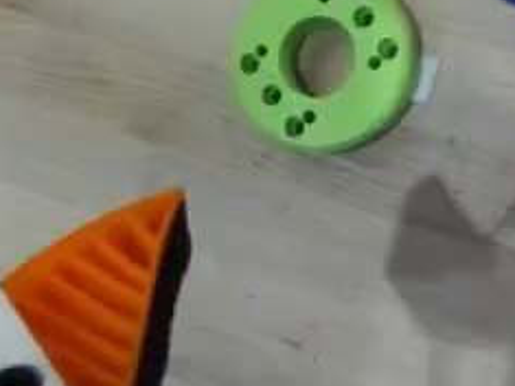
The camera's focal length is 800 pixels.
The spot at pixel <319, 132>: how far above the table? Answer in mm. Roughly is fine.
21 millimeters
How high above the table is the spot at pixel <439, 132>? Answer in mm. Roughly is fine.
0 millimeters
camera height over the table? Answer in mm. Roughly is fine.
376 millimeters
